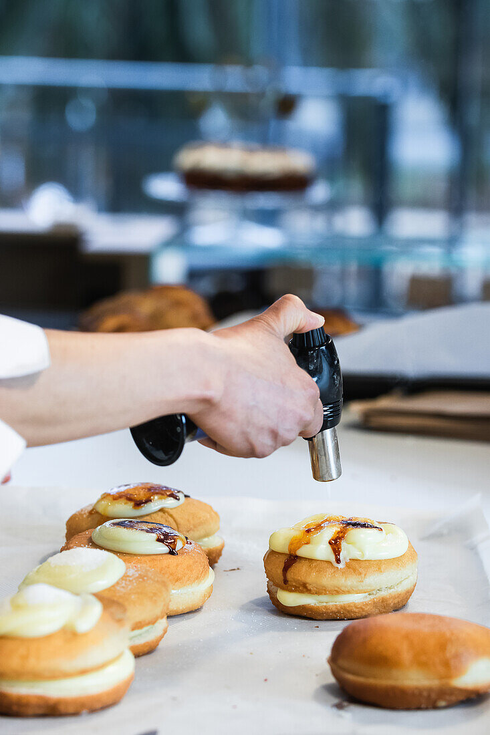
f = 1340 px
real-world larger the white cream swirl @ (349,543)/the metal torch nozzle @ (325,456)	the white cream swirl
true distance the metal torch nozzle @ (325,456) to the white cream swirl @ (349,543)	6.4cm
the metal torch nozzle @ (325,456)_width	1.8cm
